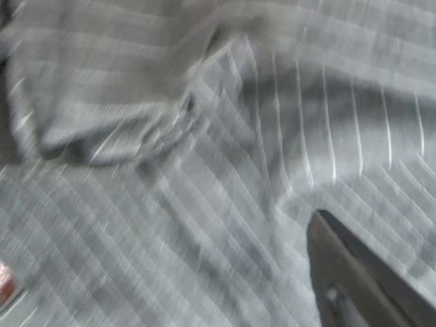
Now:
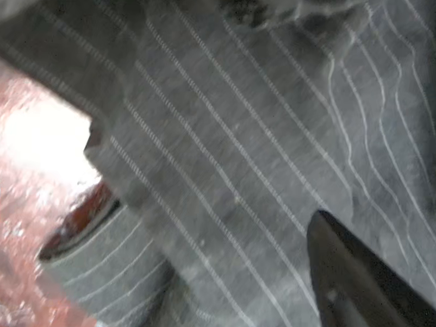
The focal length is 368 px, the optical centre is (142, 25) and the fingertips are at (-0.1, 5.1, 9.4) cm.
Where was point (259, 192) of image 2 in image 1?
[122, 272]
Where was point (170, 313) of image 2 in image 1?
out of view
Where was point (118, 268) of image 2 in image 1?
out of view
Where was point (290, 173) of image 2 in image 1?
[138, 255]
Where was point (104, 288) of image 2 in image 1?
out of view
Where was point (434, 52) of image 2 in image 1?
[257, 158]
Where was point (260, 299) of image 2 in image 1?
out of view
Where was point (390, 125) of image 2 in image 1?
[243, 209]
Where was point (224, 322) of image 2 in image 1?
out of view
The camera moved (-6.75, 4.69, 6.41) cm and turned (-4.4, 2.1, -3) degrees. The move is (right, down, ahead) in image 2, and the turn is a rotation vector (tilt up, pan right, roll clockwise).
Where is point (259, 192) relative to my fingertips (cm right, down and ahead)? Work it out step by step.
Match in image 1: (122, 272)
Lens distortion: small
With the camera's turn undone = (122, 272) rotated by (4.4, -2.1, 3) degrees = (98, 232)
Disparity in x = 98 - 259 = -161 px
Pixels from centre = 98 - 142 = -44 px
Depth = (focal length · move right - pixels from centre · move ahead) / disparity = (368 · (-6.75) - (-44) · 6.41) / (-161) = (-2484 - (-282.04)) / (-161) = -2201.96 / (-161) = 13.7 cm
Right of the camera ≈ 4.4 cm
Down from the camera ≈ 5.8 cm
From the fingertips = (right, down, depth) - fingertips = (4.4, 5.8, 13.7) - (-0.1, 5.1, 9.4) = (4.5, 0.7, 4.3) cm
Between the fingers? no
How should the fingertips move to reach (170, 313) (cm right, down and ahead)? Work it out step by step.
Match in image 1: out of view, so can't triangulate
Depth by eye ≈ 15.4 cm
Right of the camera ≈ 1.2 cm
Down from the camera ≈ 11.3 cm
From the fingertips = (right, down, depth) - fingertips = (1.2, 11.3, 15.4) - (-0.1, 5.1, 9.4) = (1.3, 6.2, 6.0) cm
Between the fingers? no
